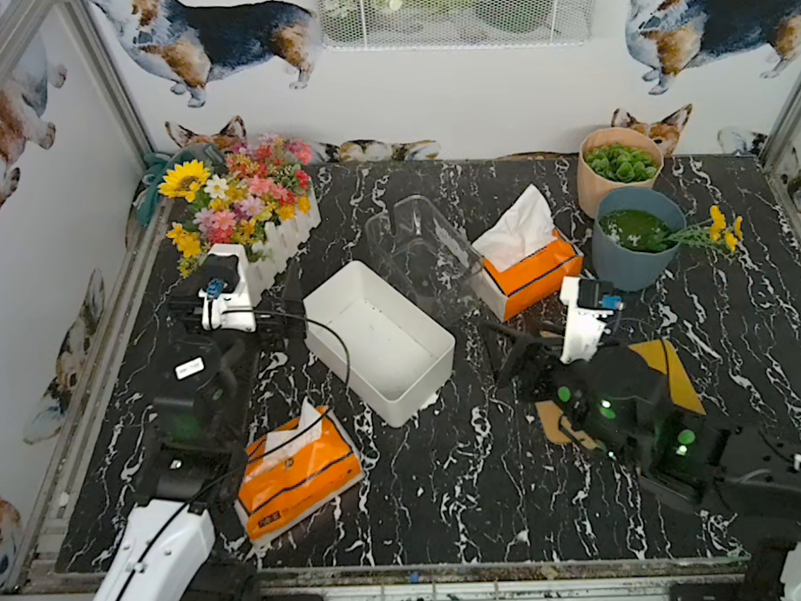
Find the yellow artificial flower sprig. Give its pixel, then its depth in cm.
(721, 232), 93.4 cm
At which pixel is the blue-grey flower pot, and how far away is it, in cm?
(637, 233), 103.7 cm
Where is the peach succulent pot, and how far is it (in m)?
(608, 160), 1.068 m
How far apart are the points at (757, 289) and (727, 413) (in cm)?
23.9
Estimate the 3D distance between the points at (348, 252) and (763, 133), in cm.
81.7
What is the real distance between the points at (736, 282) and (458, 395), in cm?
49.9
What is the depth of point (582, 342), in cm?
69.5
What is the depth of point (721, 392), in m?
0.95
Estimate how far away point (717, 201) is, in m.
1.19
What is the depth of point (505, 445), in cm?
89.4
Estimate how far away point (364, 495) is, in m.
0.85
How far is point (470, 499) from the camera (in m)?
0.85
